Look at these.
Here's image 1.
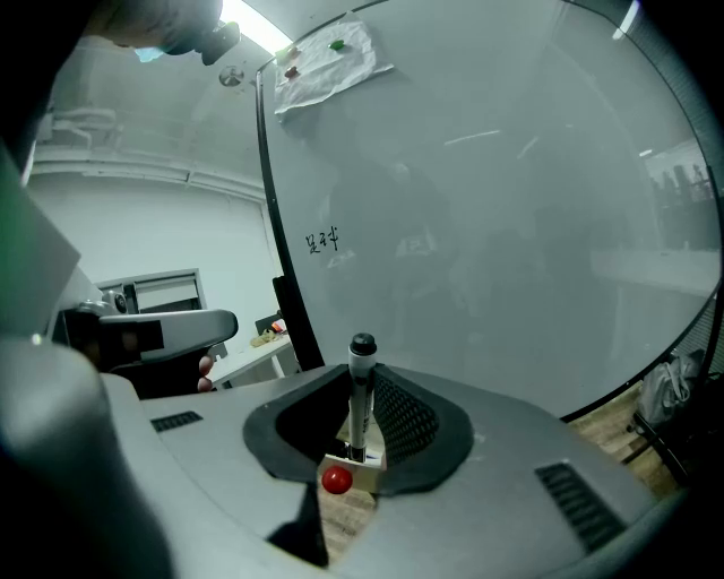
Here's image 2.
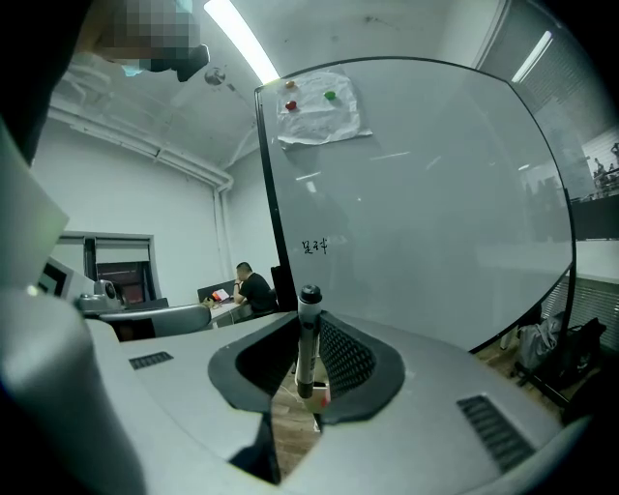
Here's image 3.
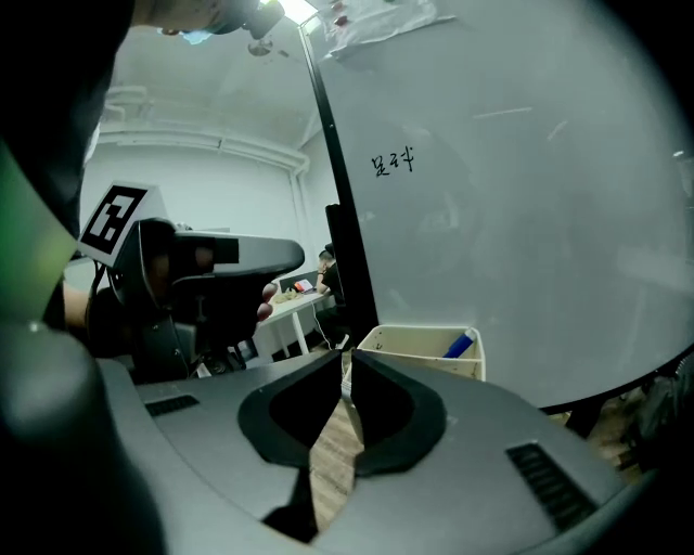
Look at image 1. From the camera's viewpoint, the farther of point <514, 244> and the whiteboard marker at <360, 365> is point <514, 244>.
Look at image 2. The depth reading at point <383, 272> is 25.2 centimeters.
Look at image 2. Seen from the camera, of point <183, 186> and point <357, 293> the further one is point <183, 186>.
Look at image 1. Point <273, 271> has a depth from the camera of 241.1 centimeters.
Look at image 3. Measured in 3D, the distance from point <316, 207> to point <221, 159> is 158.0 centimeters.
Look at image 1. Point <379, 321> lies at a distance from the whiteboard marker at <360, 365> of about 10.1 centimeters.
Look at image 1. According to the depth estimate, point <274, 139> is 21.3 centimeters from the camera.
